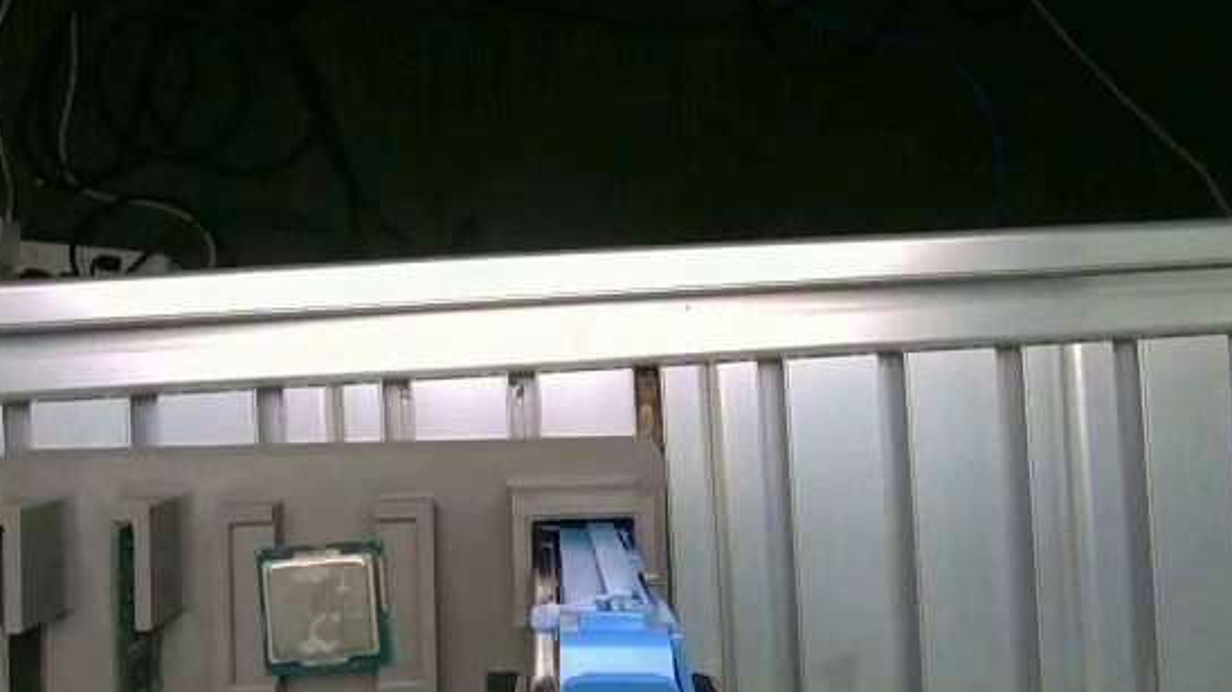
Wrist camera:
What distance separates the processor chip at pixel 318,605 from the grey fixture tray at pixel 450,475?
54 mm.

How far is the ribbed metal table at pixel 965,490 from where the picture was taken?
289 mm.

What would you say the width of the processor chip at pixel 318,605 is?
36 mm.

